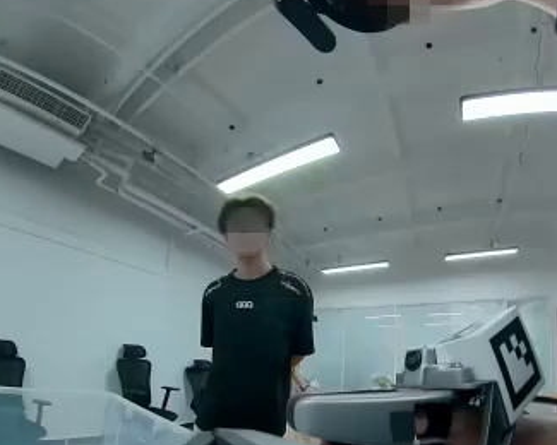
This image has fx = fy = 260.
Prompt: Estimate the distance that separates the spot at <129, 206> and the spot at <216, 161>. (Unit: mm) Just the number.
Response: 1312

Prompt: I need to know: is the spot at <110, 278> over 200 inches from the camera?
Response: No

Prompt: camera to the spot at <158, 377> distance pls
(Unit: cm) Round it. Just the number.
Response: 258

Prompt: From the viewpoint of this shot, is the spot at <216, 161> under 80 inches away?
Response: No

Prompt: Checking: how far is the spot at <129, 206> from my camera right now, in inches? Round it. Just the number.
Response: 121

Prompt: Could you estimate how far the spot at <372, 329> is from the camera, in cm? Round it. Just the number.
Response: 509

